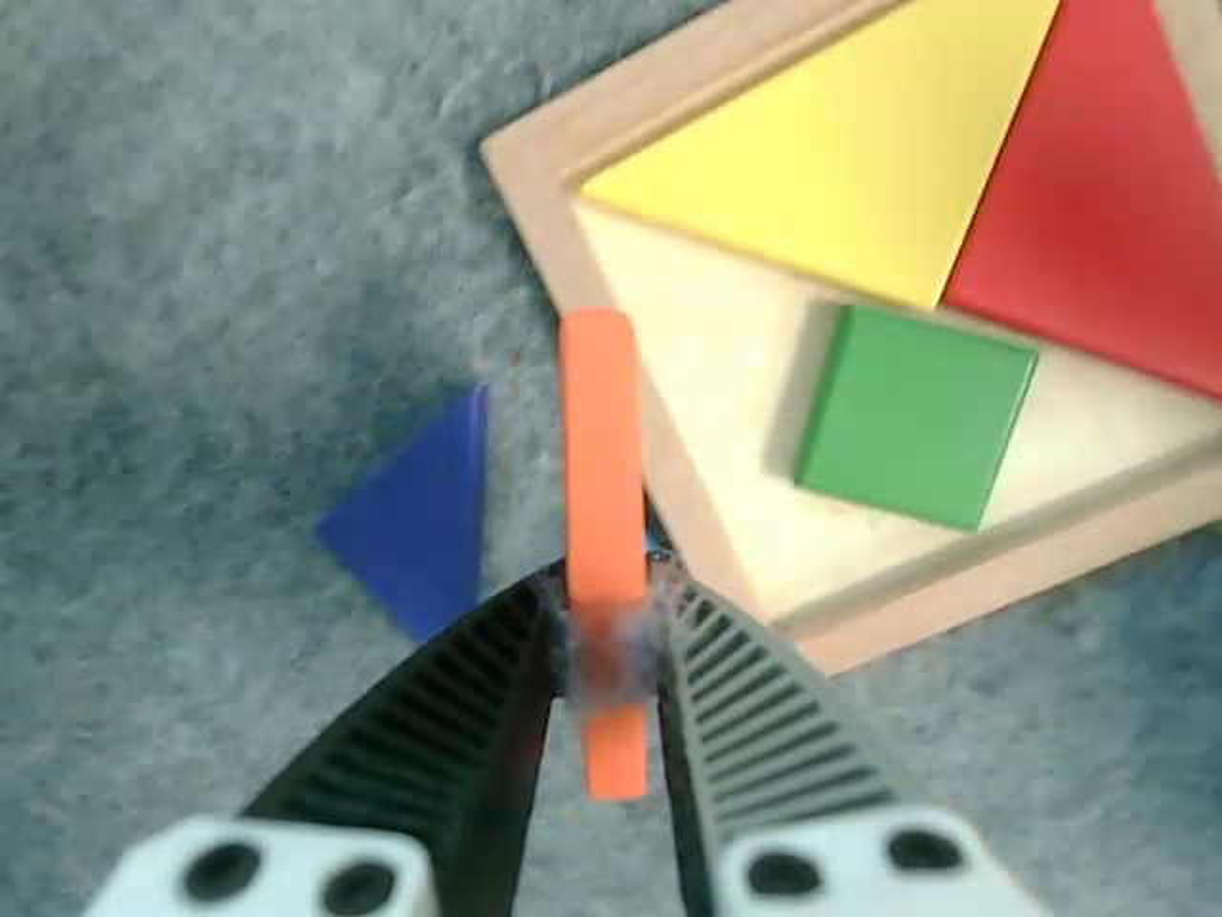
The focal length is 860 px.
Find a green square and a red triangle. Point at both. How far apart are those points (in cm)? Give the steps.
Green square: at (919, 400), depth ~ 15.7 cm
Red triangle: at (1093, 249), depth ~ 14.9 cm
Offset in the image plane ~ 3.7 cm
Depth offset = 15.7 - 14.9 = 0.8 cm
Straight-line distance = sqrt(offset in the image plane**2 + depth offset**2) = sqrt(3.7**2 + 0.8**2) = 3.8 cm
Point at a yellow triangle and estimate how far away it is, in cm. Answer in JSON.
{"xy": [842, 172], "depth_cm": 15.2}
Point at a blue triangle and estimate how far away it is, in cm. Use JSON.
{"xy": [405, 530], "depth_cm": 17.4}
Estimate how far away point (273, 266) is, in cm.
17.5
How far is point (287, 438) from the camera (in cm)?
18.2
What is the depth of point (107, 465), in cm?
18.8
